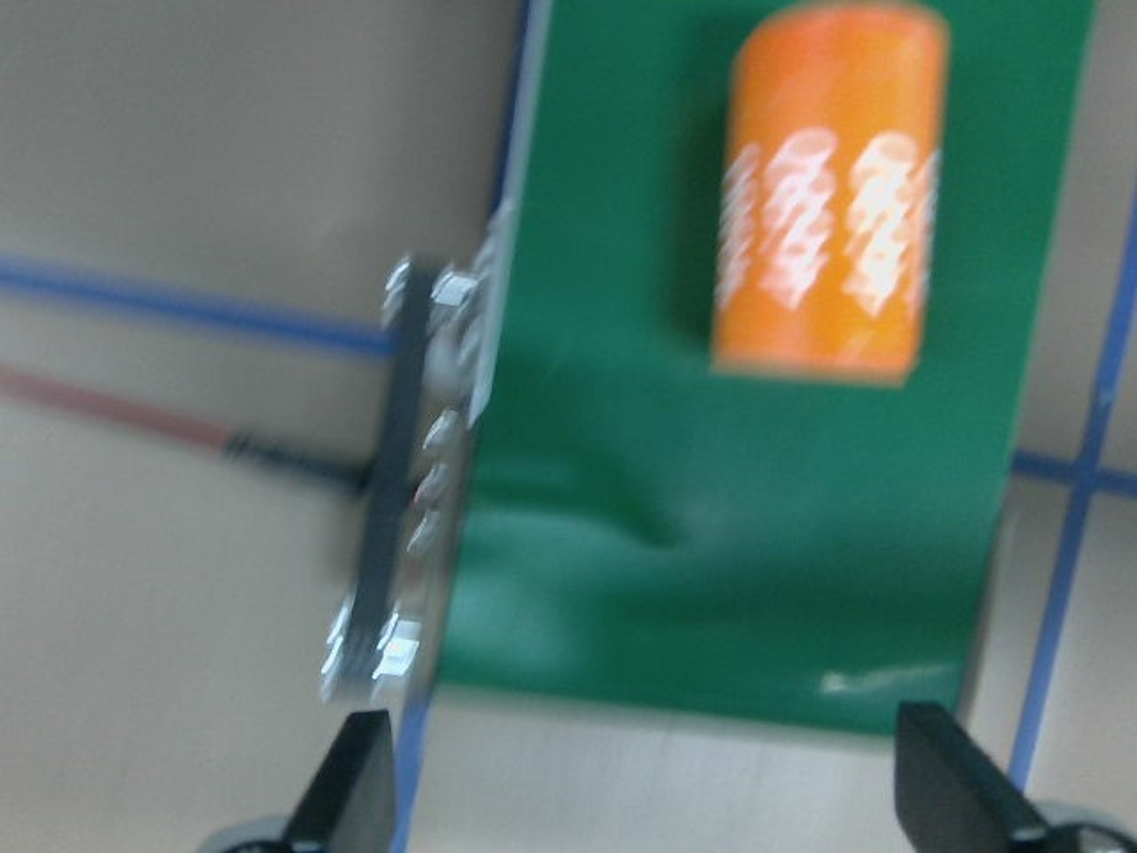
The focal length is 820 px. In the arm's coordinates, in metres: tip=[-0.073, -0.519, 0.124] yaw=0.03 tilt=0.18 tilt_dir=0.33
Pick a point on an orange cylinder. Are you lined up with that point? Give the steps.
Orange cylinder: pixel (839, 80)
Going straight down, the gripper lands at: (583, 632)
Offset right in the image ≈ 0.062 m
Offset up in the image ≈ 0.138 m
Image right, in the arm's axes = (cos(yaw), sin(yaw)) = (cos(0.03), sin(0.03)) = (1.000, 0.030)
Image up, in the arm's axes = (-sin(yaw), cos(yaw)) = (-0.030, 1.000)
Move = offset right × image right + offset up × image up = 0.062 × (1.000, 0.030) + 0.138 × (-0.030, 1.000) = (0.058, 0.140) m
New position = tip + move = (-0.073, -0.519) + (0.058, 0.140) = (-0.015, -0.379) m
Length of the move = √(0.058² + 0.140²) = 0.152 m
Lined up (within 0.02 m)? 0.152 ≥ 0.02, so no
